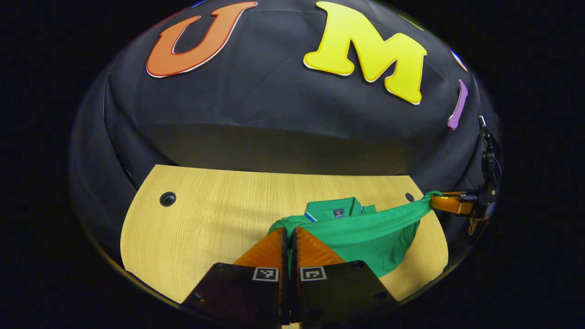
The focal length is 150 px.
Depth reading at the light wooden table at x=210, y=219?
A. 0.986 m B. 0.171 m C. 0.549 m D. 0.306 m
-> D
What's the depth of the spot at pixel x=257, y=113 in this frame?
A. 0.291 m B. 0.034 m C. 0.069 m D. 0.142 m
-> A
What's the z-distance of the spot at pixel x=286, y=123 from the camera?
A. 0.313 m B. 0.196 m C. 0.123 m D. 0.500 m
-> A
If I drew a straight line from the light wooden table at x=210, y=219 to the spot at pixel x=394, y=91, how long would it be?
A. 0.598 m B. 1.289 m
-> A
